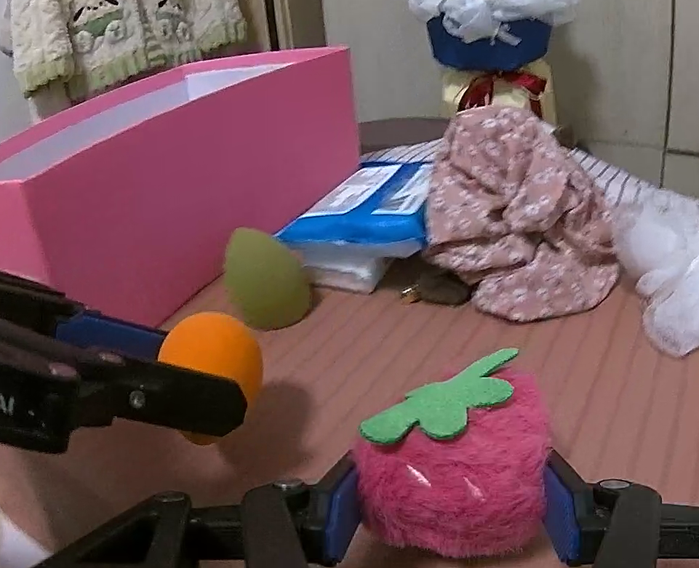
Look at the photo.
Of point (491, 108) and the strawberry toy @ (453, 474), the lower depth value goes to the strawberry toy @ (453, 474).
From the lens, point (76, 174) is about 23.7 cm away.
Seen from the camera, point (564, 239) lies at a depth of 25.9 cm.
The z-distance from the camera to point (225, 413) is 16.1 cm.
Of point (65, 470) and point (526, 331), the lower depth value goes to point (65, 470).
